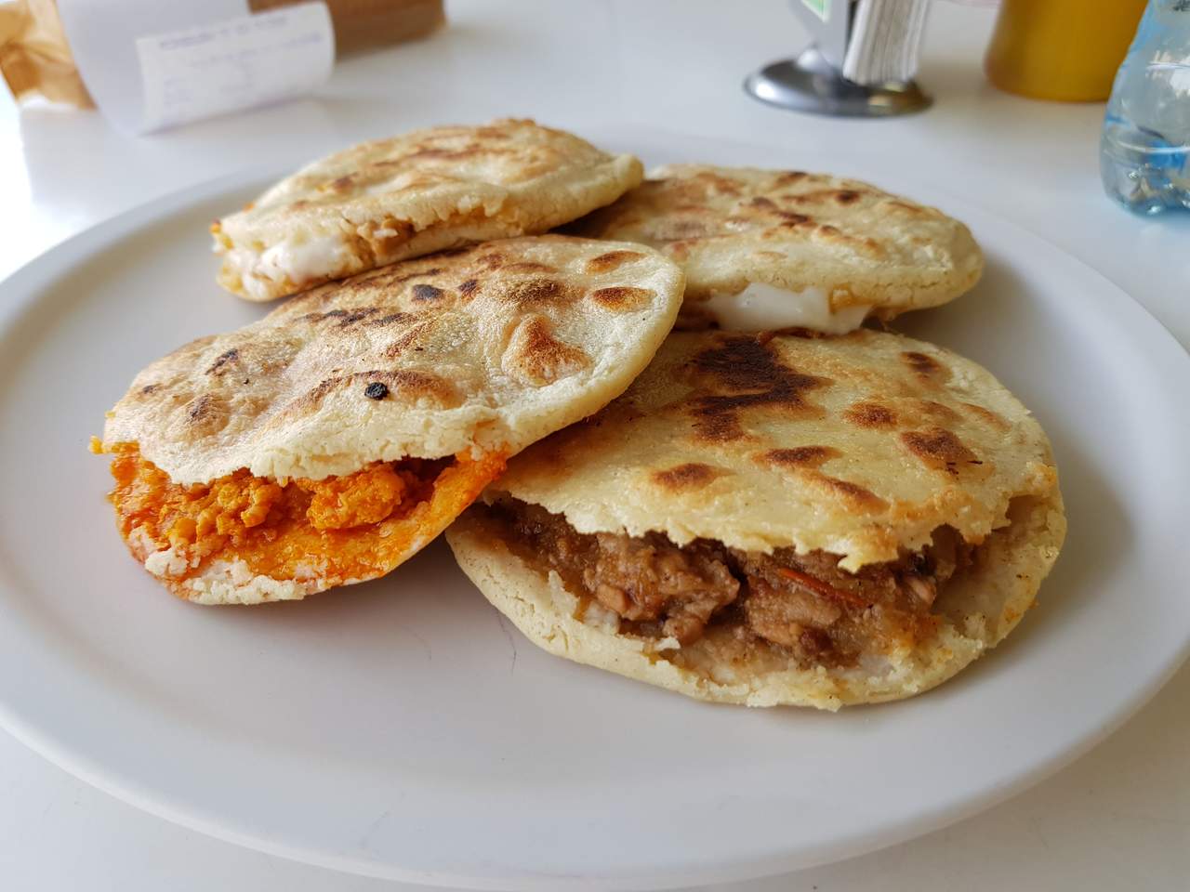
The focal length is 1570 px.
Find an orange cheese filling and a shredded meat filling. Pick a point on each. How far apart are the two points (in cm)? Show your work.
Orange cheese filling: at (294, 515), depth ~ 32.9 cm
Shredded meat filling: at (740, 586), depth ~ 31.6 cm
Difference in the image plane ~ 9.3 cm
Depth difference = 32.9 - 31.6 = 1.3 cm
Distance = sqrt(difference in the image plane**2 + depth difference**2) = sqrt(9.3**2 + 1.3**2) = 9.4 cm
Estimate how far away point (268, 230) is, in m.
0.386
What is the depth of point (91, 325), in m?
0.408
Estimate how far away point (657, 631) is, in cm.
31.2
